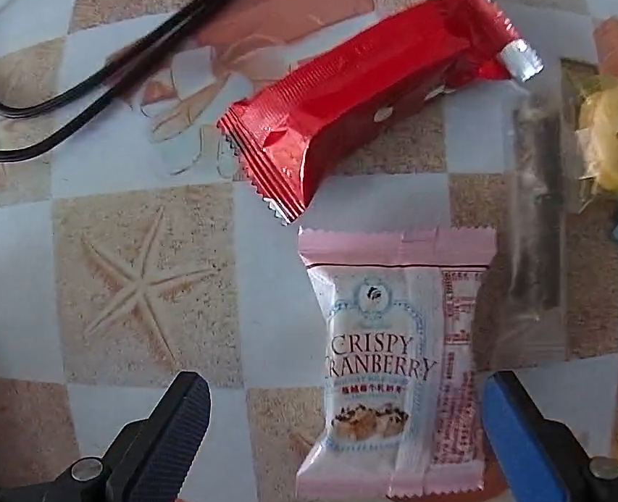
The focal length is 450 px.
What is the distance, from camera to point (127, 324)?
0.146 metres

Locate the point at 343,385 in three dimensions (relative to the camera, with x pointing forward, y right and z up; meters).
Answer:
(0.123, 0.010, -0.038)

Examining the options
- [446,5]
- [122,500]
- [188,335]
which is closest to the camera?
[122,500]

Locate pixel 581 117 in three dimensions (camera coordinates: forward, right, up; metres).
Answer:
(0.125, 0.090, 0.046)

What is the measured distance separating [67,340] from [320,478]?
0.103m

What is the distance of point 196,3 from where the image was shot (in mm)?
140

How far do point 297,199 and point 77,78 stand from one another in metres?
0.102

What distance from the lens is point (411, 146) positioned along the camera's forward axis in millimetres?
141

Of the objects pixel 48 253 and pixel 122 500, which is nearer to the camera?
pixel 122 500

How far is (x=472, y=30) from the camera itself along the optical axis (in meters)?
0.121

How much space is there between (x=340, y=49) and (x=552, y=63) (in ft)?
0.267

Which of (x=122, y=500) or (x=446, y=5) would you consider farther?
(x=446, y=5)

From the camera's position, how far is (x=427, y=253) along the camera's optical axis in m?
0.125

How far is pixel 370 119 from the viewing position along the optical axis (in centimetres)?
12.7

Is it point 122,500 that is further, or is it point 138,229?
point 138,229

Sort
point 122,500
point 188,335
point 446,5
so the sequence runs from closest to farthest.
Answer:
point 122,500 → point 446,5 → point 188,335

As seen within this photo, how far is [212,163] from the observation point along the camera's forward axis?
144 mm

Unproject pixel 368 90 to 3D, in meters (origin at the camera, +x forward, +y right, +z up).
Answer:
(0.121, 0.016, 0.046)

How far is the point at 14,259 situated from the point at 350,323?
0.428ft

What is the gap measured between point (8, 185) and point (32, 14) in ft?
0.250

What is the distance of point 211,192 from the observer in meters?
0.144

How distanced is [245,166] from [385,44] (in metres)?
0.056

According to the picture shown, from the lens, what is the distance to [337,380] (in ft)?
0.405
